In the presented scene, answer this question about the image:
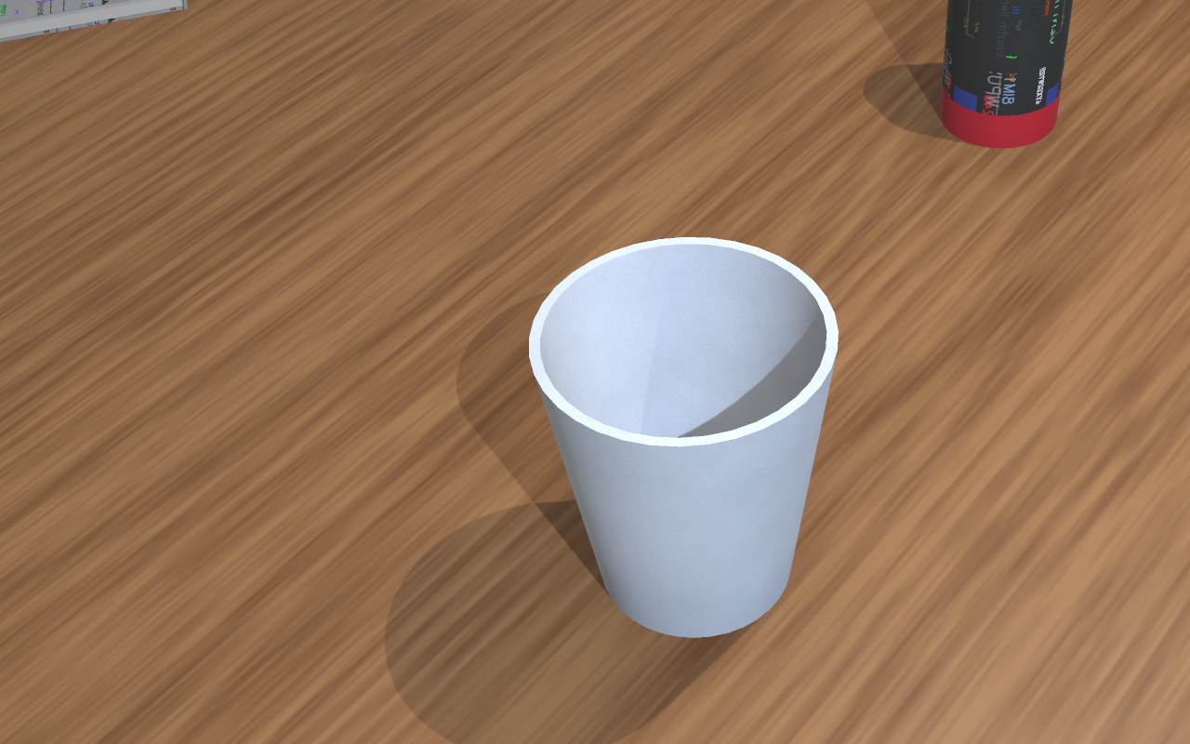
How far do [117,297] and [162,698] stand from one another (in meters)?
0.188

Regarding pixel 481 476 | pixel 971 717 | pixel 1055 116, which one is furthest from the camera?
pixel 1055 116

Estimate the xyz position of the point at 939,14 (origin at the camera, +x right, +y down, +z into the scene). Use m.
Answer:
(0.146, -0.151, 0.704)

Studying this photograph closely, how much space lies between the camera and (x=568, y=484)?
1.722 ft

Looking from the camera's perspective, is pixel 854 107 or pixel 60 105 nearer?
pixel 854 107

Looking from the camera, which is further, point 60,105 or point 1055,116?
point 60,105

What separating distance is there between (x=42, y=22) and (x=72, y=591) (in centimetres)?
34.0

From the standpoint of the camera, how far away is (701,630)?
474 mm

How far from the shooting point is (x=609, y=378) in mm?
479

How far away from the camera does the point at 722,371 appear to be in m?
0.485

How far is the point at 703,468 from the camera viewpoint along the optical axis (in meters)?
0.413

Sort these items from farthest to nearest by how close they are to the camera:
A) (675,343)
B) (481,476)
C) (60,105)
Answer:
(60,105)
(481,476)
(675,343)

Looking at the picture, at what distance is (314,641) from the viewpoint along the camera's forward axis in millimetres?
488

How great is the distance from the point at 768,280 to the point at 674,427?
6.3 centimetres

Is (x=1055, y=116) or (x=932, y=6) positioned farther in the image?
(x=932, y=6)

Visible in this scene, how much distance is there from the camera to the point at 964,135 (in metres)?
0.636

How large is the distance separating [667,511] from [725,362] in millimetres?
69

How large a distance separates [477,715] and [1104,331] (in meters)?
0.248

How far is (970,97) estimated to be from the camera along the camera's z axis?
62.4 centimetres

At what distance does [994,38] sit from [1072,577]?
0.216 metres

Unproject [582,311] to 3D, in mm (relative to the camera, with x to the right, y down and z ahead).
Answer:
(-3, -17, 461)

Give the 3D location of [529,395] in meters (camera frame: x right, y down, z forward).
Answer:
(-0.022, 0.008, 0.556)

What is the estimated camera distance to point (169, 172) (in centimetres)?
66.5
